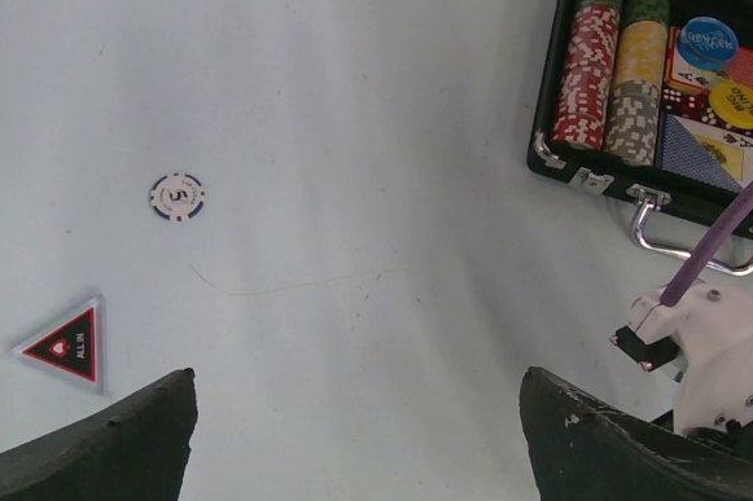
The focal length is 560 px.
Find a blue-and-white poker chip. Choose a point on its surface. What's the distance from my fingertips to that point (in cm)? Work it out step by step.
Where the fingertips would meet: pixel (355, 383), depth ≈ 14.9 cm
Blue-and-white poker chip: pixel (176, 197), depth ≈ 42.2 cm
Forward = object depth − fingertip depth = 42.2 − 14.9 = 27.3 cm
Right of the fingertips ≈ -13.8 cm
Down from the fingertips ≈ -10.6 cm
Total distance = √(forward² + right² + down²) = √(27.3² + (-13.8)² + (-10.6)²) = 32.4 cm
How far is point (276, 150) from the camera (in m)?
0.445
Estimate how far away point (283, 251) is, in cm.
41.9
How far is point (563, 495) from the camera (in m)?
0.118
